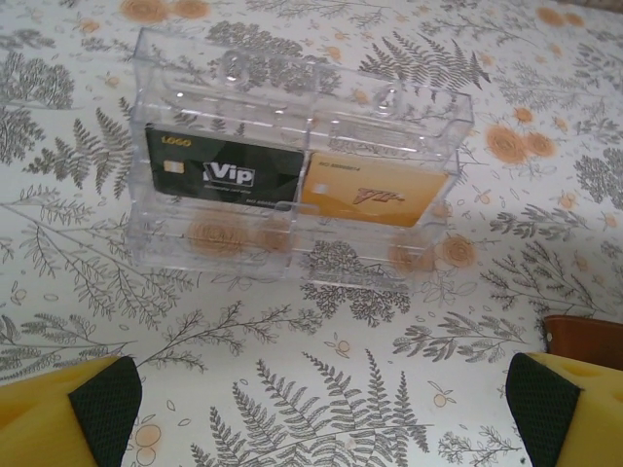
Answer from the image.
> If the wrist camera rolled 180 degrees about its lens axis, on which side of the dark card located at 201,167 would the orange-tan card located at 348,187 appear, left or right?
Left
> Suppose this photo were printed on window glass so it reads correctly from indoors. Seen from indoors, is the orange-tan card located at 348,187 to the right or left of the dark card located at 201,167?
Right
